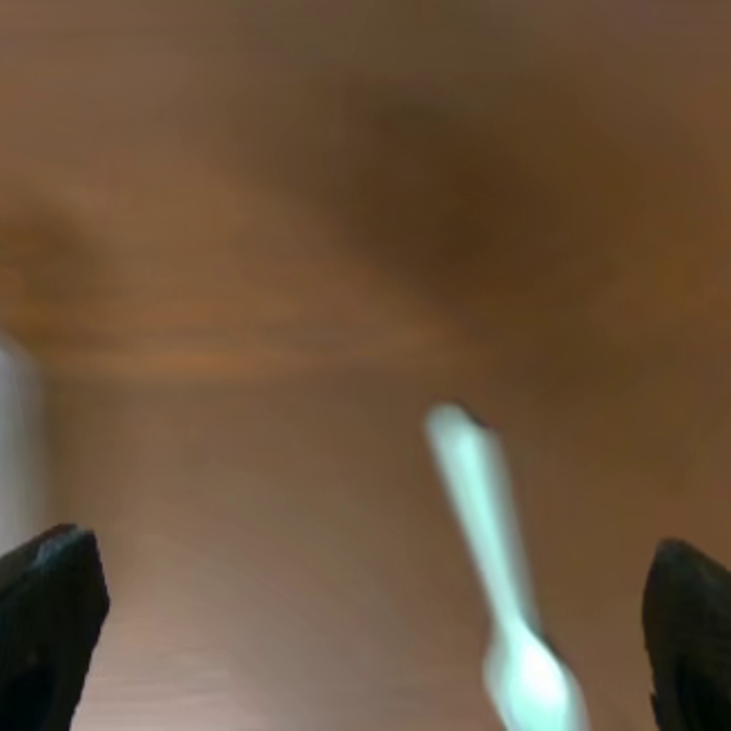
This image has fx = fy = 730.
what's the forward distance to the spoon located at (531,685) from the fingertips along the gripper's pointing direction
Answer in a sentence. The approach depth from the fingertips to the spoon located at (531,685) is about 6.2 in.
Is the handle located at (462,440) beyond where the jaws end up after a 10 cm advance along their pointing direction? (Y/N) Y
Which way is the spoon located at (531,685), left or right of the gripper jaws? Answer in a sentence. With respect to the fingers, the spoon located at (531,685) is located on the right.
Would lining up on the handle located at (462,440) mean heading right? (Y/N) Y
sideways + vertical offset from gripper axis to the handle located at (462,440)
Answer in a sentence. To center the handle located at (462,440) on the tool axis, the gripper moves 1.8 in to the right and 4.9 in down.
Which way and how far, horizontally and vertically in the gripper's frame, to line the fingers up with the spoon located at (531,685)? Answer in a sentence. Aligning the claw with the spoon located at (531,685) in the tool frame takes 3.0 in to the right and 8.3 in down.
